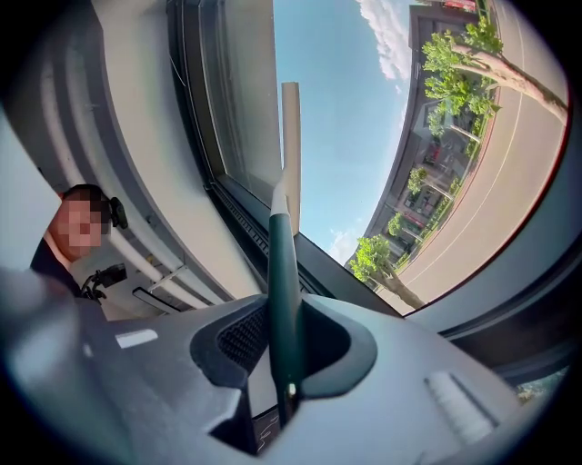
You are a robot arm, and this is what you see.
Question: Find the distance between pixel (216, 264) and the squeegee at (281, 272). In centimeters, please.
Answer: 104.7cm.

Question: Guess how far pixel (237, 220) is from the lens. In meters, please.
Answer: 0.373m.

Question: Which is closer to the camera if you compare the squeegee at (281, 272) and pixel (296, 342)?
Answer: Pixel (296, 342).

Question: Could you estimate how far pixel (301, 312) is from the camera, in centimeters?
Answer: 9.2cm.

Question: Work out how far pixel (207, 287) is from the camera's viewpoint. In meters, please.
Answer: 1.320m.

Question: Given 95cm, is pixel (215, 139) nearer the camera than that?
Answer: Yes.

